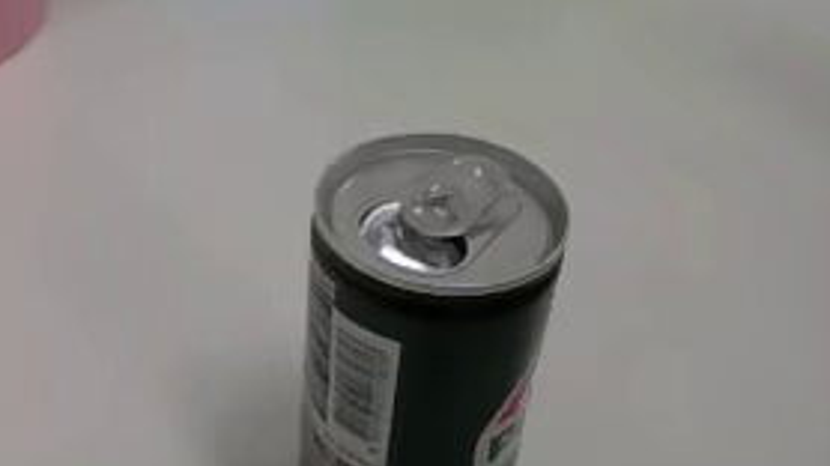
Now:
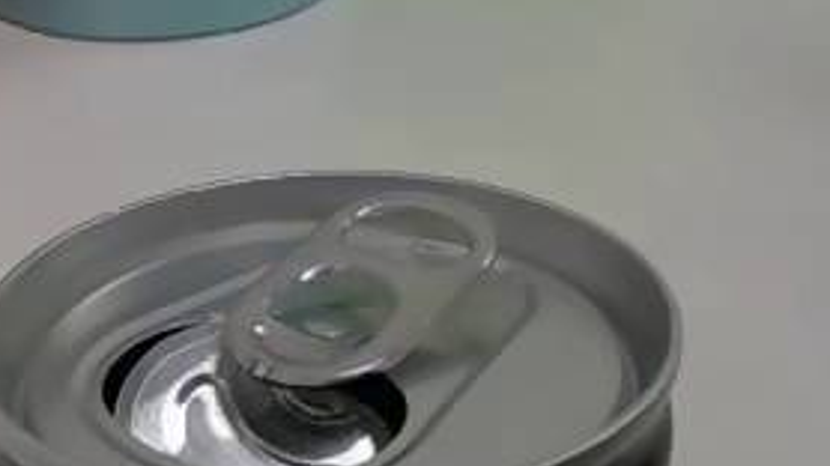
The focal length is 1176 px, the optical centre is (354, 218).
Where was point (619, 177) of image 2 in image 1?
[545, 111]
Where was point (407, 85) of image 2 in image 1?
[395, 31]
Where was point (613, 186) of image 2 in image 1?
[540, 118]
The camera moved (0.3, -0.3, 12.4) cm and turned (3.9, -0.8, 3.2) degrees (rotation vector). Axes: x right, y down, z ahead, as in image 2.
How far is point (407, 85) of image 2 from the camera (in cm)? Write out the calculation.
Match in image 1: (395, 31)
Lens distortion: small
Without the rotation = (395, 31) rotated by (-3.9, 0.8, -3.2) degrees = (403, 110)
Disparity in y = 110 - 85 = 25 px
Pixels from centre = 110 - 218 = -108 px
Depth = (focal length * move down - pixels from centre * move ahead) / disparity = (1176 * (-0.3) - (-108) * 12.4) / 25 = (-352.8 - (-1339.2)) / 25 = 986.4 / 25 = 39.5 cm
